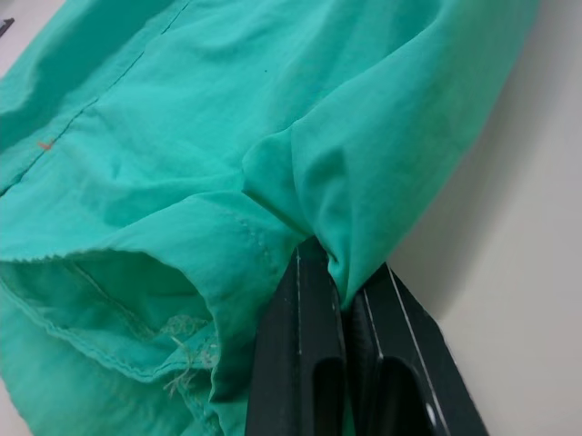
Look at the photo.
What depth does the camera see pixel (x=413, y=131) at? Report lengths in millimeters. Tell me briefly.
The camera is separated from pixel (x=413, y=131) by 67 mm.
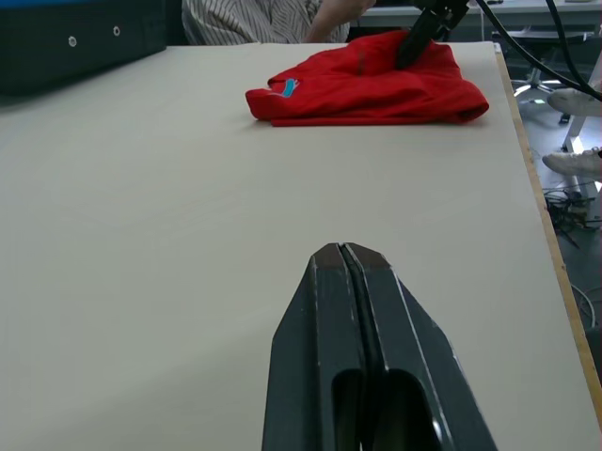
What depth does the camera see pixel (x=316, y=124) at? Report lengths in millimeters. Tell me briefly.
The camera is separated from pixel (x=316, y=124) by 368 mm.
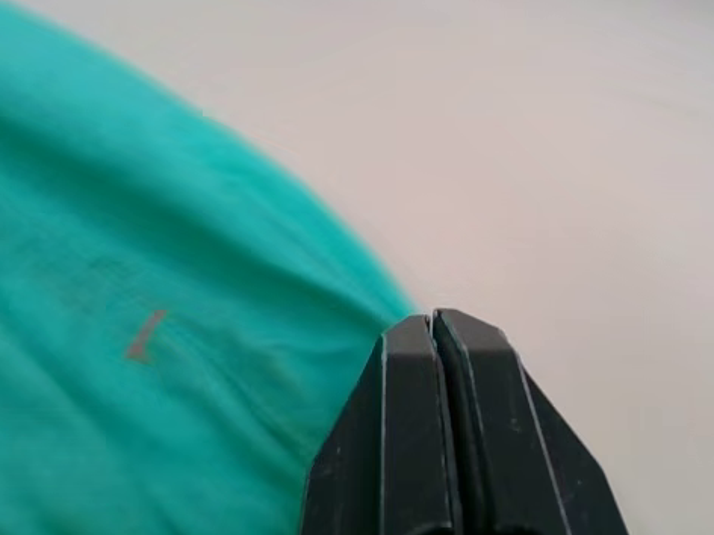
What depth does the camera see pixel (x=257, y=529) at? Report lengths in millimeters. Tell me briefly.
The camera is separated from pixel (x=257, y=529) by 84 mm.
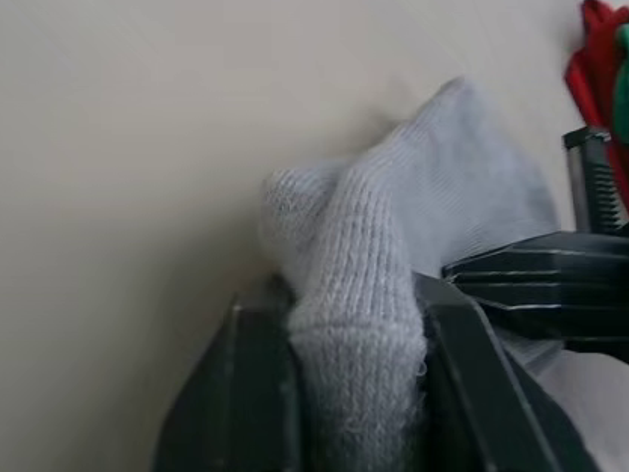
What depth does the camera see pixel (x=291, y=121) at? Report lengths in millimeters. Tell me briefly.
The camera is separated from pixel (x=291, y=121) by 136 mm.
